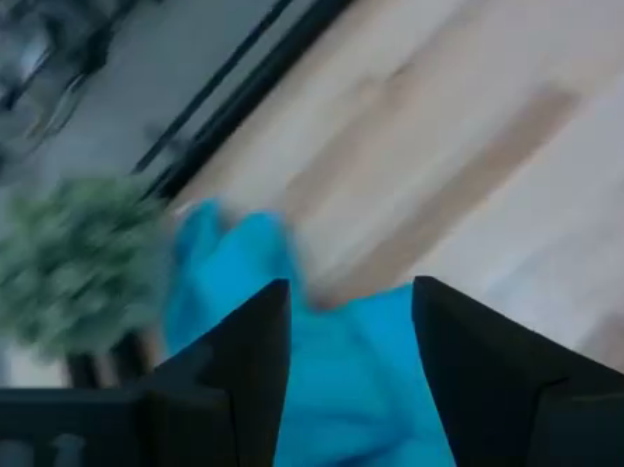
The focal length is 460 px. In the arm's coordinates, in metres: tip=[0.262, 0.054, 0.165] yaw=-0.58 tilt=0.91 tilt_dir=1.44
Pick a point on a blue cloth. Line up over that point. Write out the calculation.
Blue cloth: at (361, 420)
Going straight down, the gripper lands at: (485, 373)
Gap right in the image: about -0.068 m
Gap up in the image: about -0.023 m
Image right, in the arm's axes = (cos(yaw), sin(yaw)) = (cos(-0.58), sin(-0.58)) = (0.836, -0.548)
Image up, in the arm's axes = (-sin(yaw), cos(yaw)) = (0.548, 0.836)
Move = gap right * image right + gap up * image up = -0.068 * (0.836, -0.548) + (-0.023) * (0.548, 0.836) = (-0.069, 0.018) m
Target = tip + move = (0.262, 0.054) + (-0.069, 0.018) = (0.193, 0.072) m
Length of the move = sqrt((-0.069)^2 + 0.018^2) = 0.071 m
Lined up before the move (within 0.02 m)? 0.071 >= 0.02, so no
